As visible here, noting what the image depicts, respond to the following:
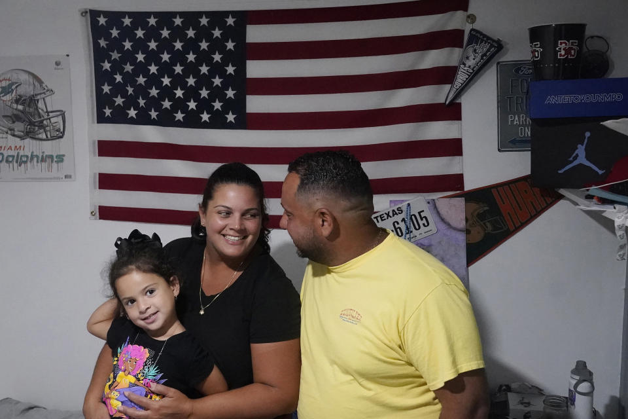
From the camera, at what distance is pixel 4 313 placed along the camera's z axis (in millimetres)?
3459

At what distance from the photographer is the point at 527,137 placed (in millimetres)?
2891

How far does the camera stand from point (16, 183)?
337 centimetres

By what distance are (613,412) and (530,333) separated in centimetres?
55

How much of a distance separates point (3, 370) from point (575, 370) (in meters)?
3.14

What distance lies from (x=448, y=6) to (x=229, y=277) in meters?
1.68

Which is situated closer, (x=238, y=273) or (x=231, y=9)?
(x=238, y=273)

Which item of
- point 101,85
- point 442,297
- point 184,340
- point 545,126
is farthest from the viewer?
point 101,85

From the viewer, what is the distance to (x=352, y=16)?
293 cm

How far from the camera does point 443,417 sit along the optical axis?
5.48 ft

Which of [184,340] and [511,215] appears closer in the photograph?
[184,340]

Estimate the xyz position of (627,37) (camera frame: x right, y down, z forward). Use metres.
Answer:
(1.47, -0.81, 2.78)

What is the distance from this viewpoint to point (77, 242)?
334 cm

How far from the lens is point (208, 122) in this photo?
122 inches

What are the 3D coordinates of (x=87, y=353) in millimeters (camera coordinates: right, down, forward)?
(-1299, 825, 3393)

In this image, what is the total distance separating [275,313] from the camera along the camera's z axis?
2.07 meters

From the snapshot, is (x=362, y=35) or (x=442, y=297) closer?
(x=442, y=297)

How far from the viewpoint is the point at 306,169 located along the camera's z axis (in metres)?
1.92

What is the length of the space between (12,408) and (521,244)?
2.88m

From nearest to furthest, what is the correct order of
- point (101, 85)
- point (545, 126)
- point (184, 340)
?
point (184, 340) < point (545, 126) < point (101, 85)

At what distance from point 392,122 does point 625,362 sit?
163 cm

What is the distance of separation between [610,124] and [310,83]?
140 cm

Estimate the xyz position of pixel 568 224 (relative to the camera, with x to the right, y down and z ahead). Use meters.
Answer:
(1.25, 0.08, 2.90)
